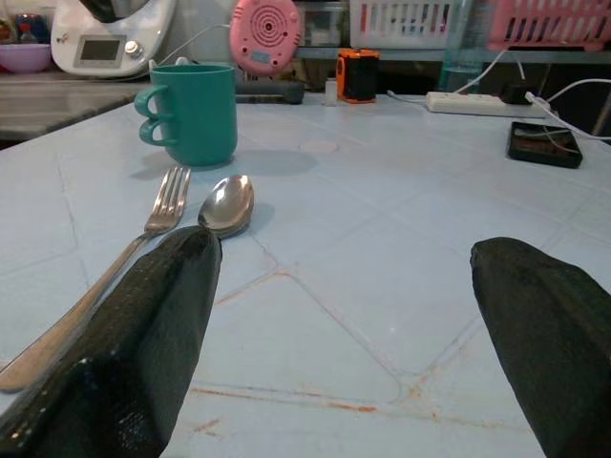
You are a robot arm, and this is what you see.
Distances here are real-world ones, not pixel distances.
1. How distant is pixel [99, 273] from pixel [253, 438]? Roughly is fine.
0.15 m
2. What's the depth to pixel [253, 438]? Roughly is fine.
0.15 m
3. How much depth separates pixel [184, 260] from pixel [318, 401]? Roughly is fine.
0.08 m
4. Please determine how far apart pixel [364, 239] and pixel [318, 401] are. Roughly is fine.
0.14 m
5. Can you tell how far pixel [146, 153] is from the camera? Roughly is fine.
0.45 m
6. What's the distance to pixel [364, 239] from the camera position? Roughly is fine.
0.28 m
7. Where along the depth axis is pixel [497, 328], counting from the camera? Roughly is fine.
0.09 m
